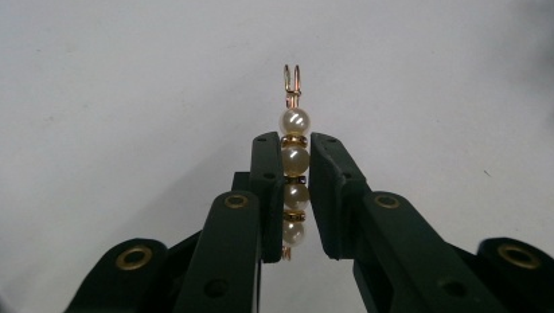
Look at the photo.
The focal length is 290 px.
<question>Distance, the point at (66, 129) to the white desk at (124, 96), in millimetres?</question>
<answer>36 mm.</answer>
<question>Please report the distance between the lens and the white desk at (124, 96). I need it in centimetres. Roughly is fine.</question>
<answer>17 cm.</answer>
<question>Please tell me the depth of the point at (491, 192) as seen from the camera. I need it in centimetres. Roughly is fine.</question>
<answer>18 cm.</answer>
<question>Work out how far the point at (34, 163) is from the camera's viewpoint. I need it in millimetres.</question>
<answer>151 mm.</answer>
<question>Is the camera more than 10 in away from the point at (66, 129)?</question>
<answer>No.</answer>
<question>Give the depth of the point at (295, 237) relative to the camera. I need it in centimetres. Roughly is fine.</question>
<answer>11 cm.</answer>
